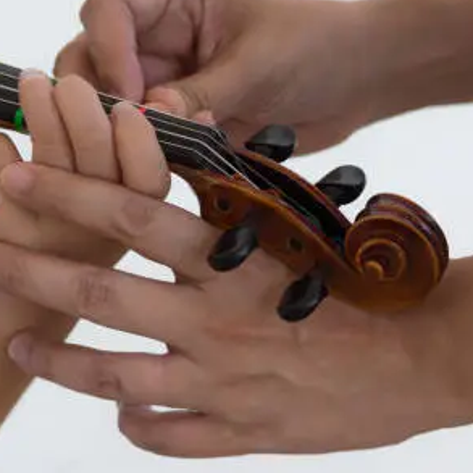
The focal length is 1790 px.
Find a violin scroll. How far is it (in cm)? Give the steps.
Location: (323, 238)
Edge pixels: (178, 173), (443, 273)
Size in pixels = √((443 - 178)² + (273 - 173)²) = 283 px
Actual size ≈ 9.6 cm
Depth = focal length × actual size / size in pixels = 1790 × 9.6 / 283 = 60.7 cm
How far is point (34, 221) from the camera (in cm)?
65.5
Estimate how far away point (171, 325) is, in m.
0.635
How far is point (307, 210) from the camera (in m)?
0.622
